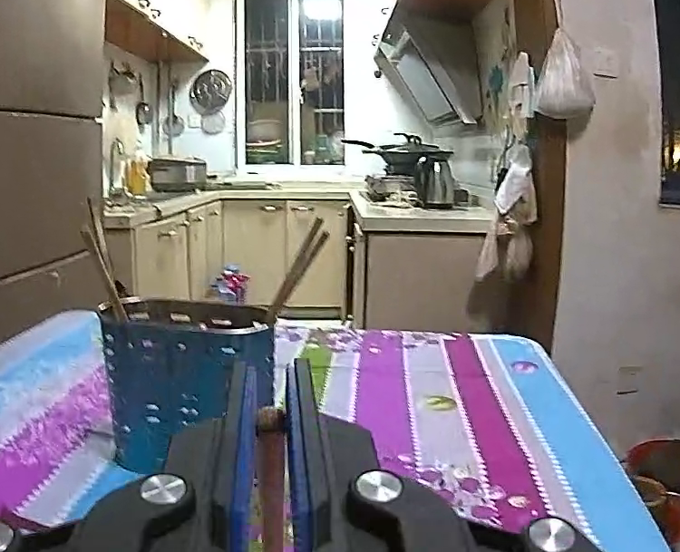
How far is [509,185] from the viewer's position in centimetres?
164.9

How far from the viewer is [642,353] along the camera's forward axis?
164.1cm

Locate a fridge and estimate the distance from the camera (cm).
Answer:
(14, 82), 96.8 cm

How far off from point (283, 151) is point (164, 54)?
1.048 metres

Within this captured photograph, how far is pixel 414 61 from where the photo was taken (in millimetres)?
2579

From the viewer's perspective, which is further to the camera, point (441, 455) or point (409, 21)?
point (409, 21)

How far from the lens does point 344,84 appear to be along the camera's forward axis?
11.902 ft

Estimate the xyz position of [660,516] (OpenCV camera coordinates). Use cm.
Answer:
(83.5, 61.4, 115.7)

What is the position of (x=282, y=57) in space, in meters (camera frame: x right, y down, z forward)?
(-0.371, -1.492, 3.589)

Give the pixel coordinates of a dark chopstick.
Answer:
[271,535]

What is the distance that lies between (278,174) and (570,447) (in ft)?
10.766

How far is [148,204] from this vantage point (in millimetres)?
2279

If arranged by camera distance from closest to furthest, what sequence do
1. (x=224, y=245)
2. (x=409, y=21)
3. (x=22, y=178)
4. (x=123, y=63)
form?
(x=22, y=178) → (x=409, y=21) → (x=123, y=63) → (x=224, y=245)

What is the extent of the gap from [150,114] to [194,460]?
3.599 meters

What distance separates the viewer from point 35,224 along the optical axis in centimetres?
109.9

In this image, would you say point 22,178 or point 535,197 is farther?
point 535,197

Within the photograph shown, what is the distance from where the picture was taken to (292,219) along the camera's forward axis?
3282 millimetres

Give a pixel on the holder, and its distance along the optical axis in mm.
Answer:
(179,381), 421 mm

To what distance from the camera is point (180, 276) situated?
2.427m

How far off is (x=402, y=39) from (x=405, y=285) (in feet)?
4.166
